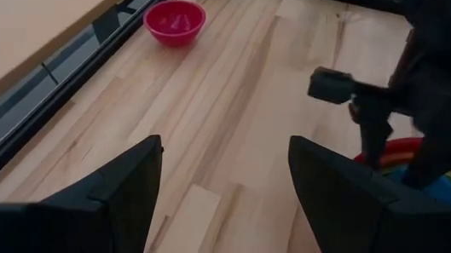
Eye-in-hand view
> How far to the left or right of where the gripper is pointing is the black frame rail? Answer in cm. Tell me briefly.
Just about 26.1cm left.
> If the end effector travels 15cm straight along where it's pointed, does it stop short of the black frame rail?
Yes
